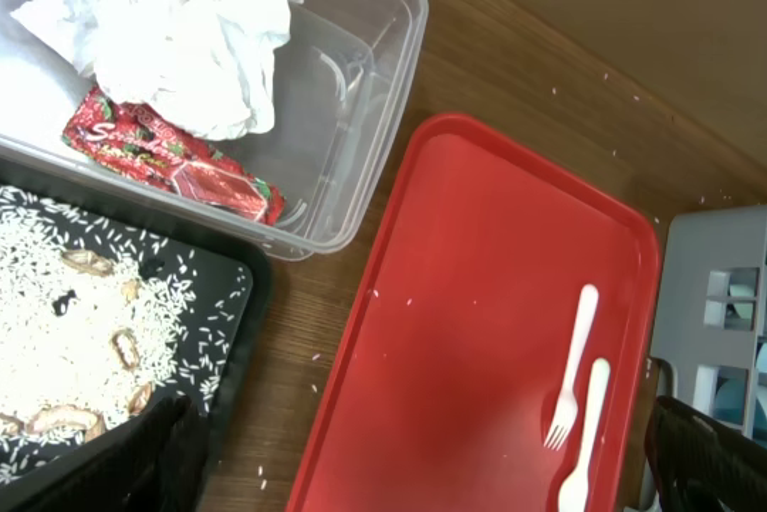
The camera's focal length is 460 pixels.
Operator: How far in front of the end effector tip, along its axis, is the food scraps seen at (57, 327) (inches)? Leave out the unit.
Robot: 6.3
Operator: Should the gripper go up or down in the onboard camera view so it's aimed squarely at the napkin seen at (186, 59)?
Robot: up
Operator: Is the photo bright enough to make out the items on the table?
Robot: Yes, the scene is lit well enough to see the items clearly.
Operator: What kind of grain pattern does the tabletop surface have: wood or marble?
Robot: Wood
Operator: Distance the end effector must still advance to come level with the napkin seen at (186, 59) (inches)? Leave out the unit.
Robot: 9.3
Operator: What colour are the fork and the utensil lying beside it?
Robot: They are both white.
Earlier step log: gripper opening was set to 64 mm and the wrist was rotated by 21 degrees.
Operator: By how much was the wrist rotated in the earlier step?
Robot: 21 degrees
